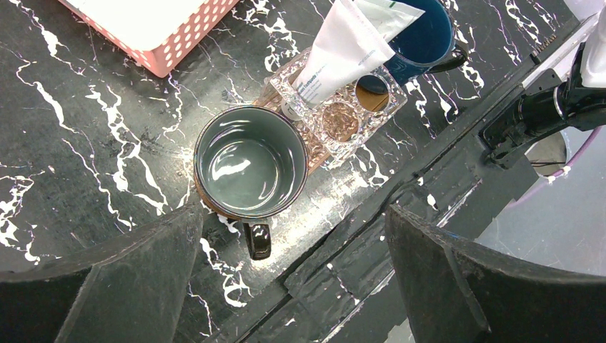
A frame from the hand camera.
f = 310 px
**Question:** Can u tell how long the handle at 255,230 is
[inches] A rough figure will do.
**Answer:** 1in.

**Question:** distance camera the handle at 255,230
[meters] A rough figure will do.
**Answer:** 0.25m.

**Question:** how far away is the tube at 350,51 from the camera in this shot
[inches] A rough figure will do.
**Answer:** 8in.

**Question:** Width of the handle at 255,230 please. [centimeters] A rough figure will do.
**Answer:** 2cm.

